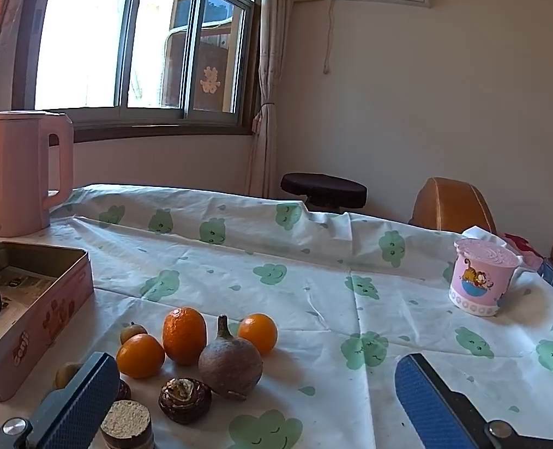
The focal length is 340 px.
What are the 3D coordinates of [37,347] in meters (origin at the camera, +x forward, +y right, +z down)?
(0.218, -0.203, 0.100)

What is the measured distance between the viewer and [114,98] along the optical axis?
1446mm

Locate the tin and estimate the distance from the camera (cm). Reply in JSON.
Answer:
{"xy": [33, 319], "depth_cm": 21.6}

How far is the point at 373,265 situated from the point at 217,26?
86.70 inches

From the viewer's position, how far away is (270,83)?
2.347m

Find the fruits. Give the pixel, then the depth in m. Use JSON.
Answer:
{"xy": [192, 347], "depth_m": 0.245}

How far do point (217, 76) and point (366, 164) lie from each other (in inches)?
50.86

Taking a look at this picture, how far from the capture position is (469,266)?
0.396 m

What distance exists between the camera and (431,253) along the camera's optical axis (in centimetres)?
50.4

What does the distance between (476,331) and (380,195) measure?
2.265 meters

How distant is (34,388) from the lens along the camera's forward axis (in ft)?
0.615

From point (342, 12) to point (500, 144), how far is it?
158.7 cm

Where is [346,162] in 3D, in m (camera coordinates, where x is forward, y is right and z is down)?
(2.571, 0.547, -0.495)

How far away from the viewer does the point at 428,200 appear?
154.1 cm

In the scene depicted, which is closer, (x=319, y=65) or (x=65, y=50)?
(x=65, y=50)

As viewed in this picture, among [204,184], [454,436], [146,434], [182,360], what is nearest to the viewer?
[454,436]

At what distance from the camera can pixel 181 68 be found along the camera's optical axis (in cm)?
185.9

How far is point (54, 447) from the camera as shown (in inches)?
2.09

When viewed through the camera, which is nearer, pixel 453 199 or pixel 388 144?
pixel 453 199
